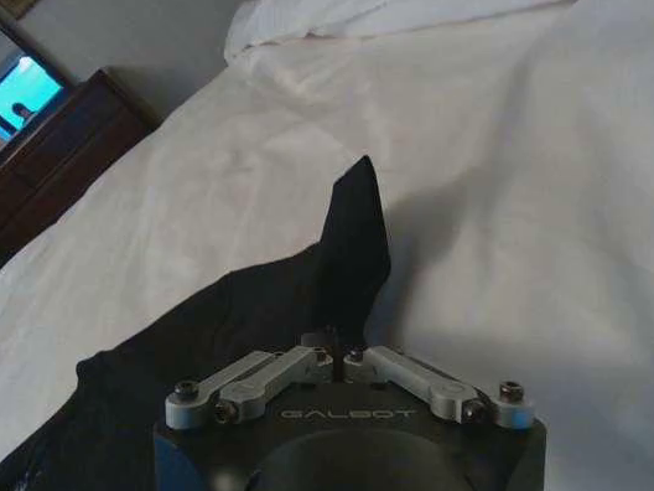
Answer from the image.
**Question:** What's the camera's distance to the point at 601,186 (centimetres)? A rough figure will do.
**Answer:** 22 cm

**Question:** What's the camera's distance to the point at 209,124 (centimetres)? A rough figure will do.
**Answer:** 79 cm

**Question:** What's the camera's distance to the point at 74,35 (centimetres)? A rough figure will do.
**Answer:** 289 cm

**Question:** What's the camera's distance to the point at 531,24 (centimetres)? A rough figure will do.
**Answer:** 37 cm

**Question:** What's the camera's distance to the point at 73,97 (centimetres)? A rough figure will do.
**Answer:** 258 cm

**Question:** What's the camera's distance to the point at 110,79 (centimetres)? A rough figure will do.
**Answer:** 262 cm

